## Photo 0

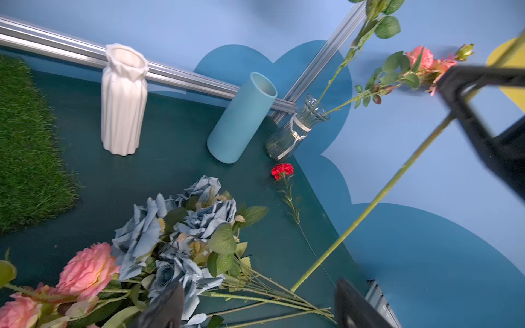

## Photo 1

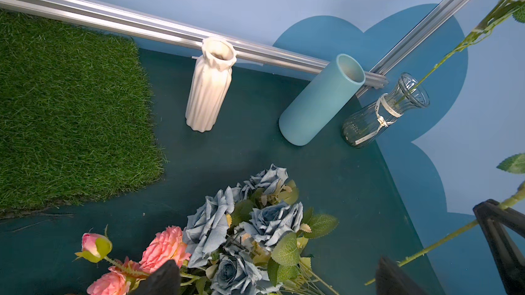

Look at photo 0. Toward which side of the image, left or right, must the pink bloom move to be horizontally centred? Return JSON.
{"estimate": "left"}
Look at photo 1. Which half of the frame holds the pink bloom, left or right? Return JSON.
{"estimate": "left"}
